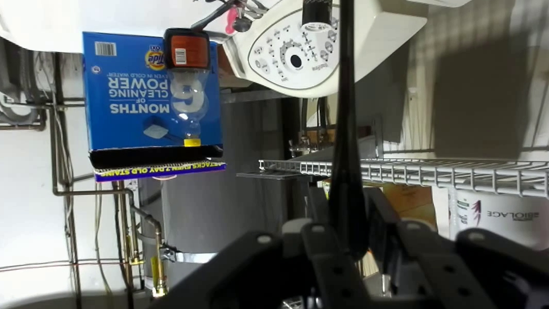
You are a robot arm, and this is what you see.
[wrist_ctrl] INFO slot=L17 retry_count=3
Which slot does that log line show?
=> Slot L17
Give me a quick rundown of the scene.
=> It looks like a laundry or utility area, with a blue detergent box and a clear bottle with an orange label near a white appliance with a round dial. Pipes and cables run along the white wall on the left, and there's a white wire shelf on the right. Dark gripper parts fill the bottom and middle of the view.
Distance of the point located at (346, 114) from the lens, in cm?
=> 15.7 centimetres
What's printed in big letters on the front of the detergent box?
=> It has large white lettering that includes the words "months of cleaning power".
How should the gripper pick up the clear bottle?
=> Grip it gently around the body and keep it upright in case the cap isn't tight.
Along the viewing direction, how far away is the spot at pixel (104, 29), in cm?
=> 75.6 centimetres
